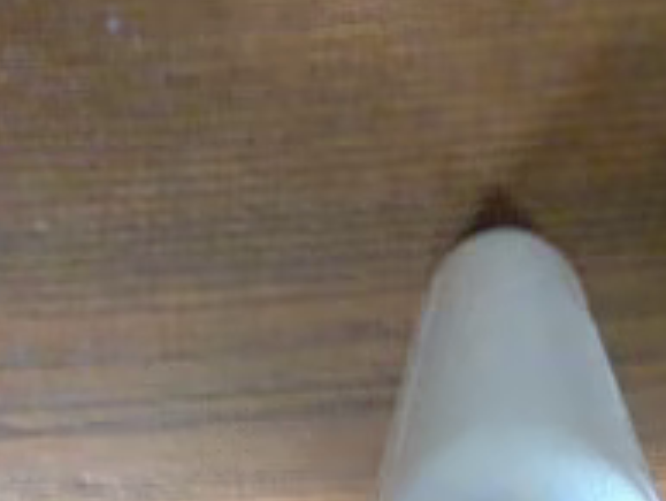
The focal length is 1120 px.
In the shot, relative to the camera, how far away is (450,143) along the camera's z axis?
16.9cm

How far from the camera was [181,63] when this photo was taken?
0.570 feet

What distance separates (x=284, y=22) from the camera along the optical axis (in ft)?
0.56

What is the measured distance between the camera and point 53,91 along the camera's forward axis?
0.18 metres

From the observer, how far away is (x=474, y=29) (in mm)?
165

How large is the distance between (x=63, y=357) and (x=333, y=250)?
4.7 cm

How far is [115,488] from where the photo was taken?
19.0cm

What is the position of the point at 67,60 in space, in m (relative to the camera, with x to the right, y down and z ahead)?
(-0.038, -0.028, 0.177)

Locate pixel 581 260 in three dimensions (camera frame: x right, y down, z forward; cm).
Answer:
(3.8, 0.2, 16.9)

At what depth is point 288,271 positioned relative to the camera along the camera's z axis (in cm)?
17.8

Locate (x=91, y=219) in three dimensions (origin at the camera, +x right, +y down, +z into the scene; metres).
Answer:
(-0.036, -0.004, 0.181)

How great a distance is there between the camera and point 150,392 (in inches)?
7.32

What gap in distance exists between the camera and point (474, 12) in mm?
165

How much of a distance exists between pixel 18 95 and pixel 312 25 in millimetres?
45
